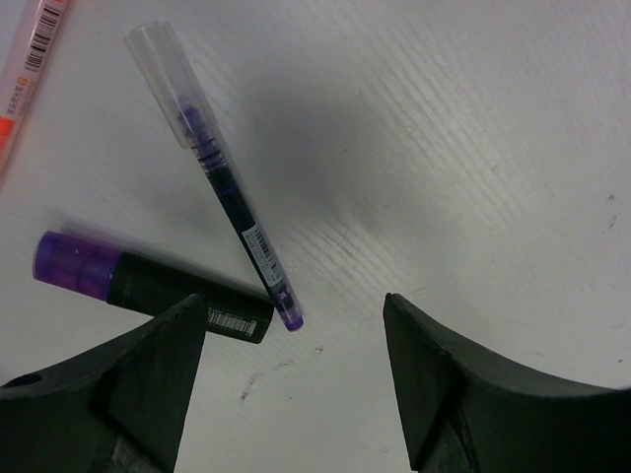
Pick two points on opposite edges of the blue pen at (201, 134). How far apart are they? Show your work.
Actual span ≈ 14.3 cm
Edge pixels: (143, 26), (303, 324)
Span in the image = √((303 − 143)² + (324 − 26)²) = 338 px
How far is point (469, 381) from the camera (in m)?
0.074
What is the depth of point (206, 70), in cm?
14.8
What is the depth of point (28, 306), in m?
0.196
